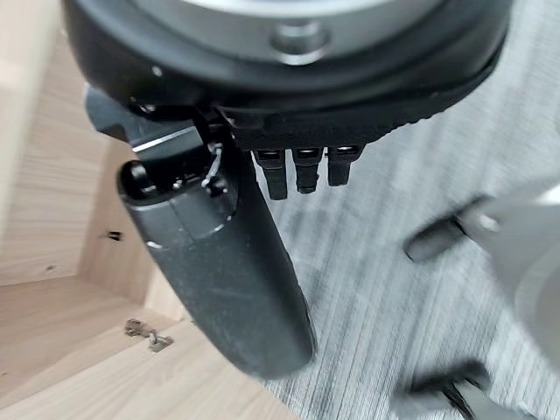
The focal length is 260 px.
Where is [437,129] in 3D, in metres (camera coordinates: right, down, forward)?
(0.331, -0.187, 0.560)

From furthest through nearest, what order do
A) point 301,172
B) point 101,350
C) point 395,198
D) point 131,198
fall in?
point 395,198 → point 101,350 → point 301,172 → point 131,198

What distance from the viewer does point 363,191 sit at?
0.596 metres

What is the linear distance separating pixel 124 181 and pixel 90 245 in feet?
2.375

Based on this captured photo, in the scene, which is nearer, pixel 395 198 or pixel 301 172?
pixel 301 172

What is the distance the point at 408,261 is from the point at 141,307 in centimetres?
58.7

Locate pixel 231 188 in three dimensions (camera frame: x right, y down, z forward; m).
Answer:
(-0.011, -0.007, 0.062)

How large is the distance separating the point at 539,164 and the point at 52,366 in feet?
2.901

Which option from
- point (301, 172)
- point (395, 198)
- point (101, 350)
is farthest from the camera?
point (395, 198)

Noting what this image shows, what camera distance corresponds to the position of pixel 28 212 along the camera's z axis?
50.0 cm

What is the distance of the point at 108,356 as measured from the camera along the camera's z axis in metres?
0.421

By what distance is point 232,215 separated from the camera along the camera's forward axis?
0.204 feet

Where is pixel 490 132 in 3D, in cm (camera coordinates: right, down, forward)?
(42.5, -17.4, 53.7)

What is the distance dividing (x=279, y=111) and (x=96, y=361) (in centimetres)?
50.4

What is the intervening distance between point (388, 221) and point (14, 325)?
2.250ft

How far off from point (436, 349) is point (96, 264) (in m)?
0.784

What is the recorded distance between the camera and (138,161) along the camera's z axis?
62 mm

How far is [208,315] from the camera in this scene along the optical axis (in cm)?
7.0

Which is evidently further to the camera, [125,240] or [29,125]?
[125,240]

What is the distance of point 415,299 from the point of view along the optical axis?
56.8 cm

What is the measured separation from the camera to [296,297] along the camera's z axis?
0.266ft

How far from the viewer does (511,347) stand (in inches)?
20.29

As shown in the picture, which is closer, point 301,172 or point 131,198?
point 131,198
